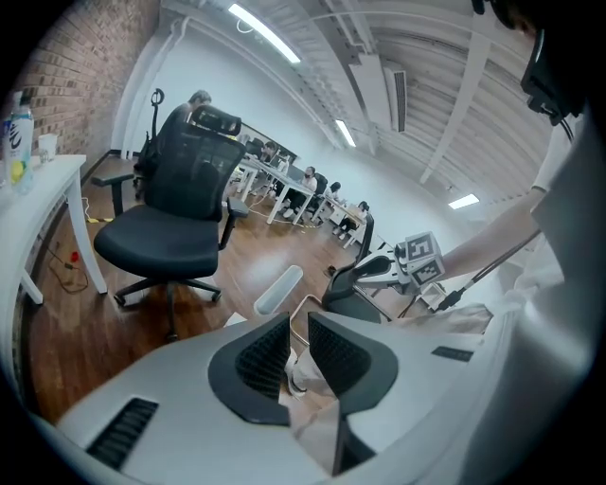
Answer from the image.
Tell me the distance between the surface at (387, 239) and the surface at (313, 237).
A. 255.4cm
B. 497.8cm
A
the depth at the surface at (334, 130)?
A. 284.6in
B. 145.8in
B
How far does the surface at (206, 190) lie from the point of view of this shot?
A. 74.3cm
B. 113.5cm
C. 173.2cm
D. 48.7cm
A
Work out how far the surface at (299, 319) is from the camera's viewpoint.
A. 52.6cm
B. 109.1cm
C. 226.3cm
B
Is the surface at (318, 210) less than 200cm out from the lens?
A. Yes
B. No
B
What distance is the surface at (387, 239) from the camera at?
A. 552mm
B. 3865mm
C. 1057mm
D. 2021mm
B
